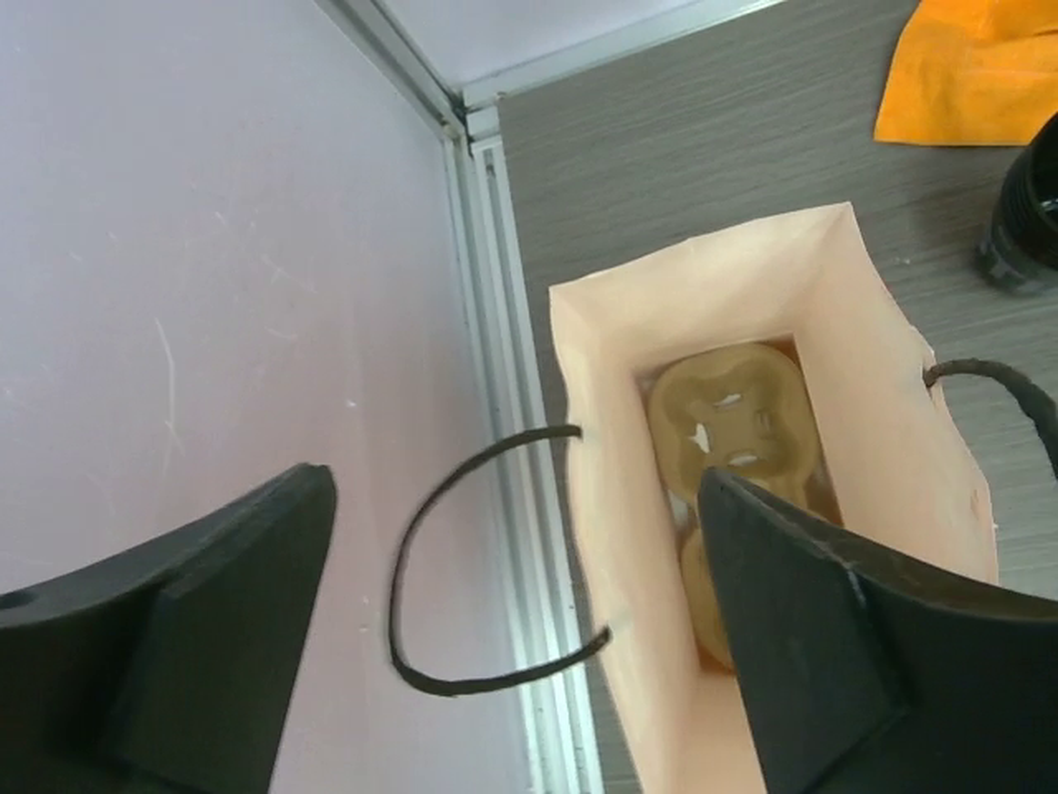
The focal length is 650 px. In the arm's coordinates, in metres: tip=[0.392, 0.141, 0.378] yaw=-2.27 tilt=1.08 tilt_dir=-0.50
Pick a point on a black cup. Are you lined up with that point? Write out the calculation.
Black cup: pixel (1019, 247)
Spot straight below the gripper: (614, 490)
Offset right in the picture ≈ 0.195 m
Offset up in the picture ≈ 0.134 m
Picture right, in the arm's axes = (cos(yaw), sin(yaw)) = (cos(-2.27), sin(-2.27)) = (-0.644, -0.765)
Picture up, in the arm's axes = (-sin(yaw), cos(yaw)) = (0.765, -0.644)
Move = offset right × picture right + offset up × picture up = 0.195 × (-0.644, -0.765) + 0.134 × (0.765, -0.644) = (-0.023, -0.235) m
Target = tip + move = (0.392, 0.141) + (-0.023, -0.235) = (0.369, -0.094) m
Length of the move = √((-0.023)² + (-0.235)²) = 0.236 m
Lined up (within 0.02 m)? 0.236 ≥ 0.02, so no
